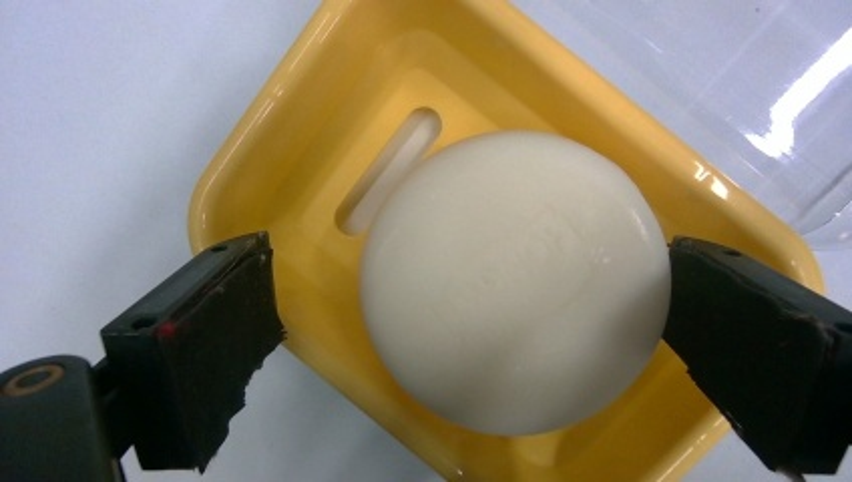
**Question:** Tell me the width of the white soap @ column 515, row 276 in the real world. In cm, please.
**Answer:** Around 5.8 centimetres

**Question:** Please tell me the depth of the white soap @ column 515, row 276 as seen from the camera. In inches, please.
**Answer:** Around 3.3 inches

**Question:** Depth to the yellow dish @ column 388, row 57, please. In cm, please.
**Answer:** Around 11.4 centimetres

